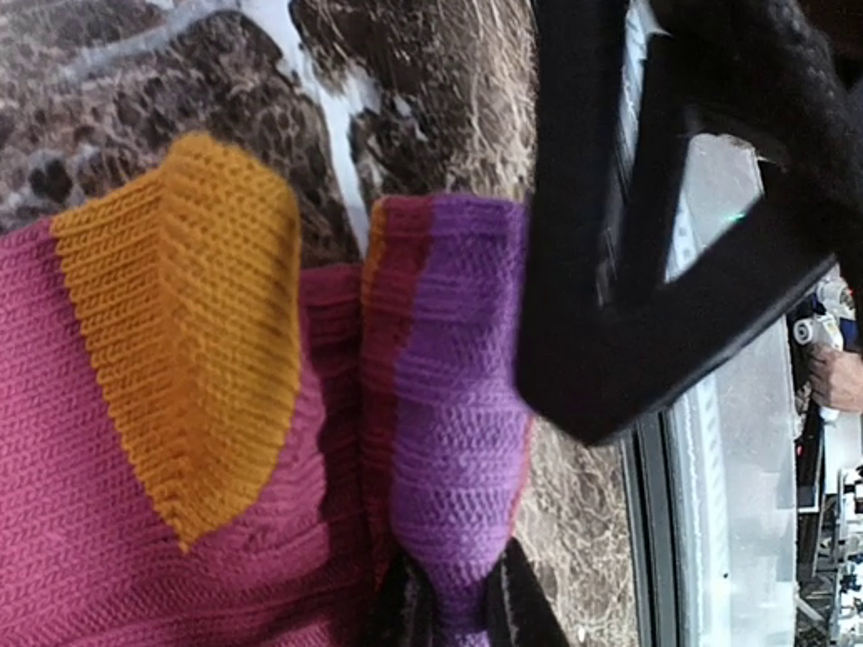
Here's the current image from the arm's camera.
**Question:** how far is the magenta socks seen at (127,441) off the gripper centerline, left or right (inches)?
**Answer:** left: 1.6 inches

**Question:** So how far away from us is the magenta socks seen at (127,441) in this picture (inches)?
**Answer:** 2.4 inches

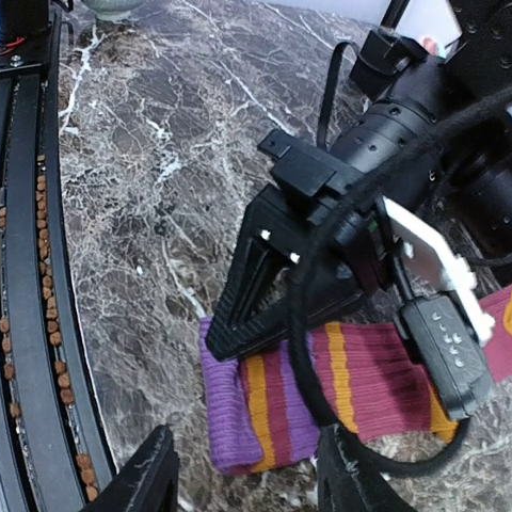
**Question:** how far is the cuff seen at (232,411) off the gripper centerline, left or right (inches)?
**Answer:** left: 0.3 inches

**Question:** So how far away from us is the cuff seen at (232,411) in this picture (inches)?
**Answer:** 6.3 inches

